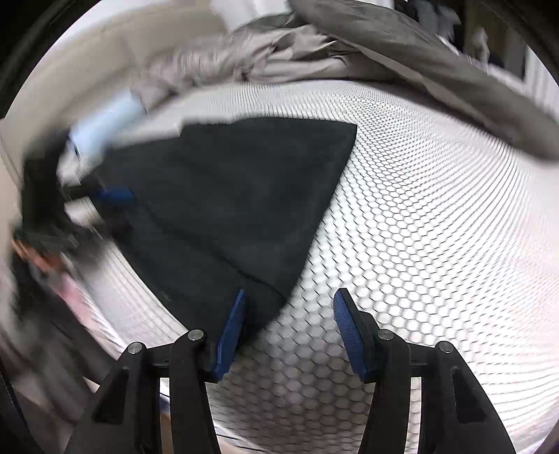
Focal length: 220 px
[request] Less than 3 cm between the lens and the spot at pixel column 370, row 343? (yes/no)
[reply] No.
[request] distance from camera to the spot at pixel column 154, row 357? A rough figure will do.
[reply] Approximately 6 cm.
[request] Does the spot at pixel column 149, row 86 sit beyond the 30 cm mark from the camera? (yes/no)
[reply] Yes.
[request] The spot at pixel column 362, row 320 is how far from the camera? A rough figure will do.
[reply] I'd say 8 cm.
